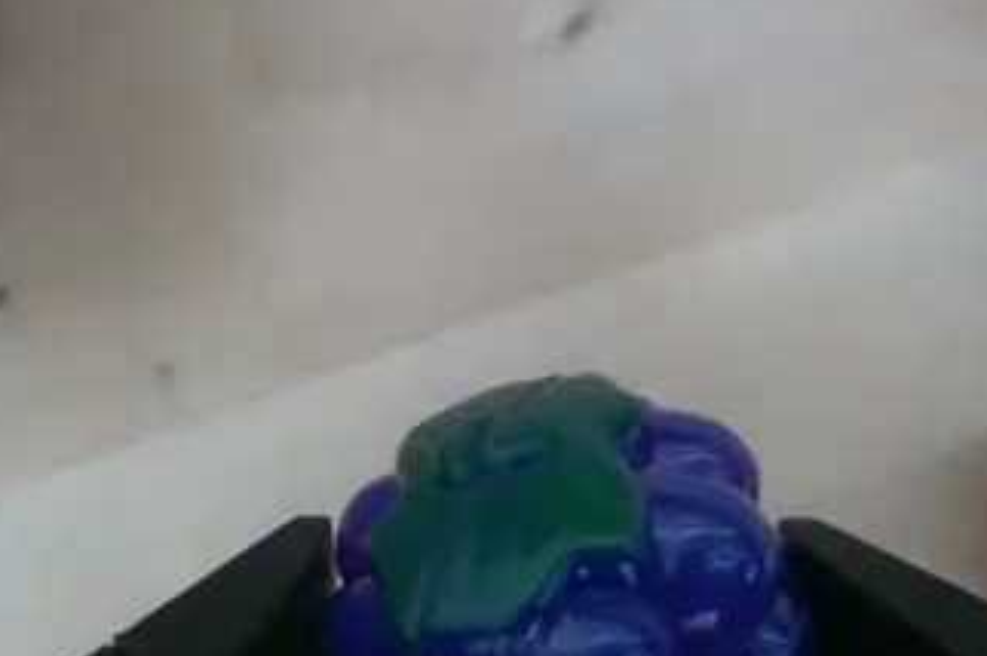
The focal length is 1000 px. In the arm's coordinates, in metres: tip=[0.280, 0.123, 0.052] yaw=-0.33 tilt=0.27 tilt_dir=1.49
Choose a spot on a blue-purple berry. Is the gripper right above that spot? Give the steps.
Blue-purple berry: pixel (559, 651)
Spot straight below the gripper: (568, 571)
Gap right in the image: about -0.002 m
Gap up in the image: about 0.002 m
Image right, in the arm's axes = (cos(yaw), sin(yaw)) = (cos(-0.33), sin(-0.33)) = (0.946, -0.324)
Image up, in the arm's axes = (-sin(yaw), cos(yaw)) = (0.324, 0.946)
Move = gap right * image right + gap up * image up = -0.002 * (0.946, -0.324) + 0.002 * (0.324, 0.946) = (-0.001, 0.003) m
Target = tip + move = (0.280, 0.123) + (-0.001, 0.003) = (0.279, 0.126) m
Length of the move = sqrt((-0.001)^2 + 0.003^2) = 0.003 m
Lined up (within 0.02 m)? 0.003 < 0.02, so yes
